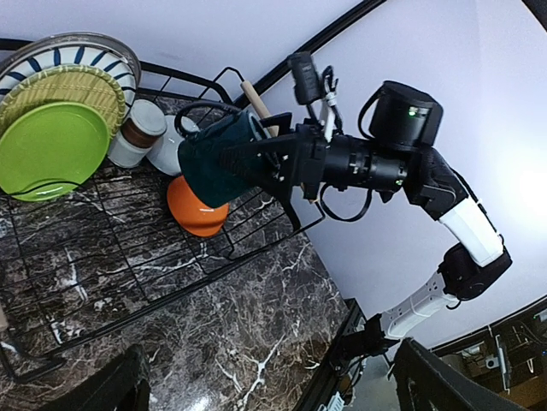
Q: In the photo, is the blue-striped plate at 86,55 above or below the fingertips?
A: Above
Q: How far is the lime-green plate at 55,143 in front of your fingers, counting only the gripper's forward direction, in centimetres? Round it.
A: 21
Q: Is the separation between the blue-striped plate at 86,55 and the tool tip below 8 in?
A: No
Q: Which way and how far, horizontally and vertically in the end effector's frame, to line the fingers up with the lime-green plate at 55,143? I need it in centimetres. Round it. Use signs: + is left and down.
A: [+24, -4]
